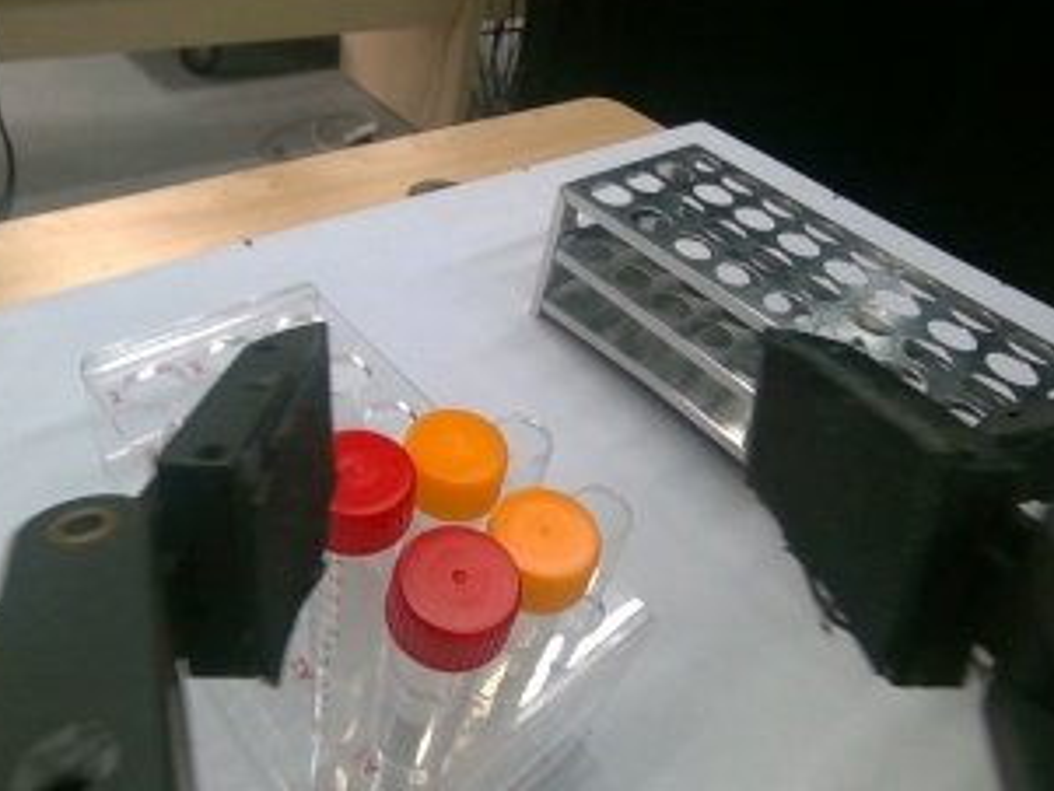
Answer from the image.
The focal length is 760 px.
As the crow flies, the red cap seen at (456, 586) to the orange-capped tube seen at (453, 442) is 35 mm.
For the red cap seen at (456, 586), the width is 19 mm.
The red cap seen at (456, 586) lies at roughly 118 mm from the camera.
